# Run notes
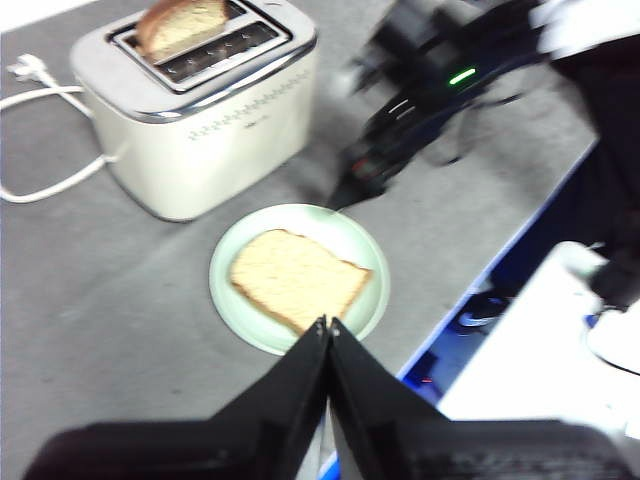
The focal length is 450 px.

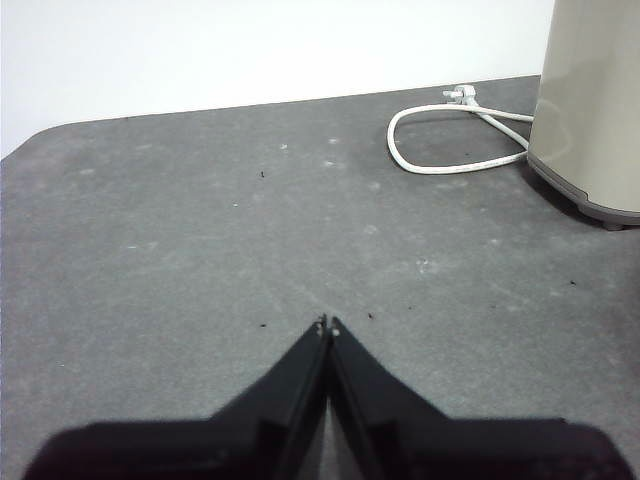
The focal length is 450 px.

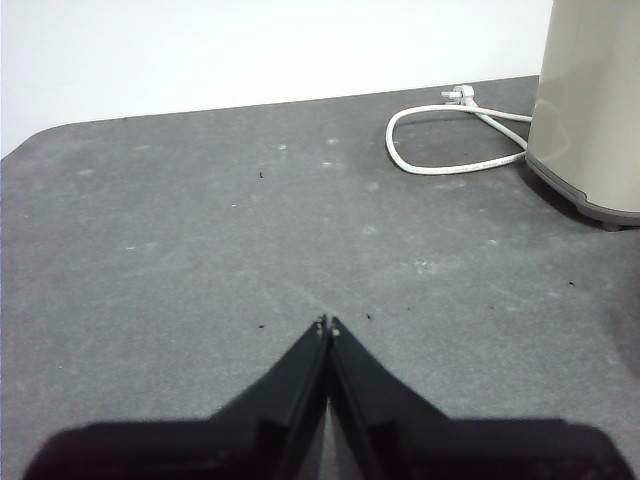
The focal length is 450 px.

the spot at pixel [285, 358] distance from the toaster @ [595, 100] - 34.4 centimeters.
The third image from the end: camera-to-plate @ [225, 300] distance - 51.3 centimeters.
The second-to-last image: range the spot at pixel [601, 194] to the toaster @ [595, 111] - 6.5 centimeters.
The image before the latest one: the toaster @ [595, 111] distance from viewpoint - 34.5 centimeters.
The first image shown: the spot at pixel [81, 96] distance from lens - 66.2 centimeters.
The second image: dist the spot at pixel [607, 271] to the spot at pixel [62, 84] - 74.2 centimeters.
